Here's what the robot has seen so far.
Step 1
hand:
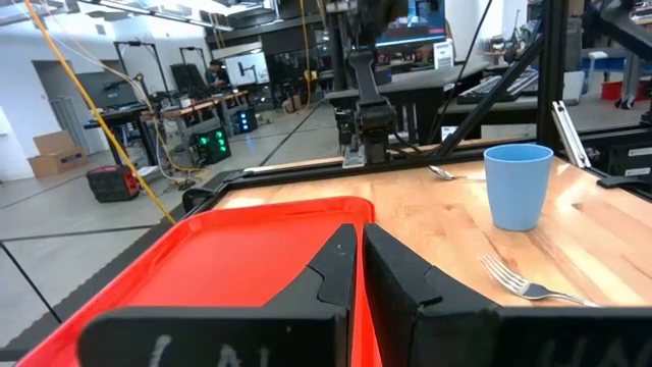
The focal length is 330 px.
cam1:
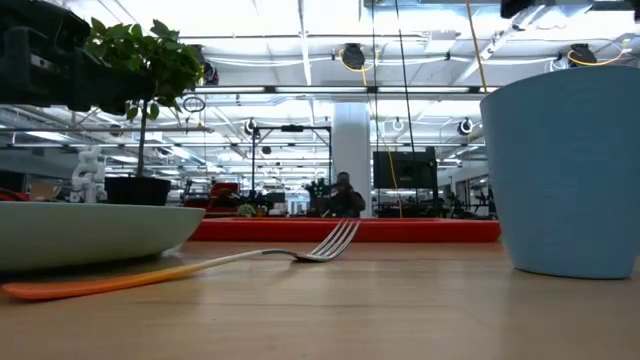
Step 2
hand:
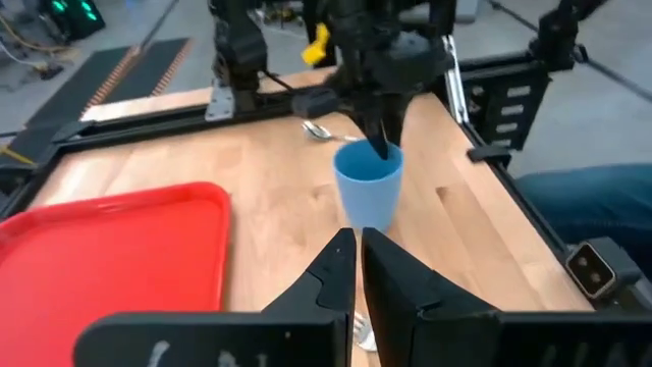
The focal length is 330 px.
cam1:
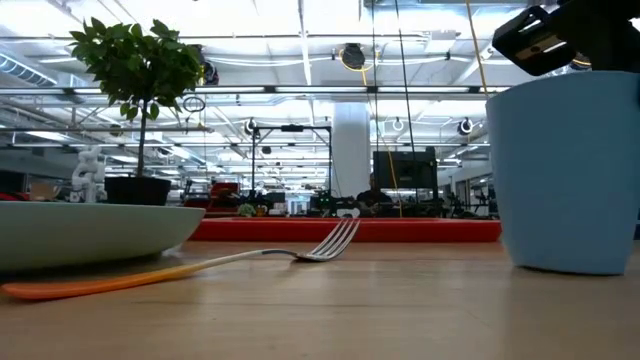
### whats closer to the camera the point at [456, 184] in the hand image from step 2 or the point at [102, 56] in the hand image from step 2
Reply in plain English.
Should be the point at [456, 184] in the hand image from step 2.

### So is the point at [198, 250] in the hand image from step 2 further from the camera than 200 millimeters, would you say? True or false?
True.

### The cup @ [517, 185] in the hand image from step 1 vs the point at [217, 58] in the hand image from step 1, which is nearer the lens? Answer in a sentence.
The cup @ [517, 185] in the hand image from step 1 is nearer the lens.

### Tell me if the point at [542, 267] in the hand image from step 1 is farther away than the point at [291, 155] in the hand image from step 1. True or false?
False.

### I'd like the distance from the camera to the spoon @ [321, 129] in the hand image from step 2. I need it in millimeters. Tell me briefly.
566 millimeters or so.

